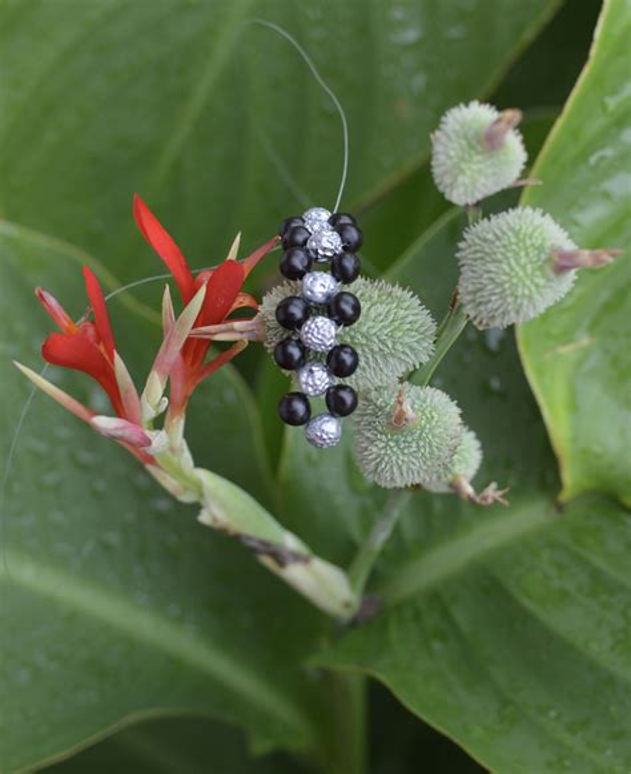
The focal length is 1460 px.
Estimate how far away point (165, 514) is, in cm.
39.6
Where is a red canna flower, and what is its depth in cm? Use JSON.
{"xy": [171, 354], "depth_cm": 28.7}
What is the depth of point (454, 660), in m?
0.352
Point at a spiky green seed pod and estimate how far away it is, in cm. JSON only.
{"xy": [373, 333], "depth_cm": 26.8}
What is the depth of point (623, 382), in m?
0.342
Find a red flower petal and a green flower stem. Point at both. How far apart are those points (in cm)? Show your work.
Red flower petal: pixel (214, 306), depth ≈ 28.2 cm
Green flower stem: pixel (447, 322), depth ≈ 28.3 cm
Offset in the image plane ≈ 4.5 cm
Depth offset = 28.3 − 28.2 = 0.1 cm
Total distance = √(offset in the image plane² + depth offset²) = √(4.5² + 0.1²) = 4.5 cm
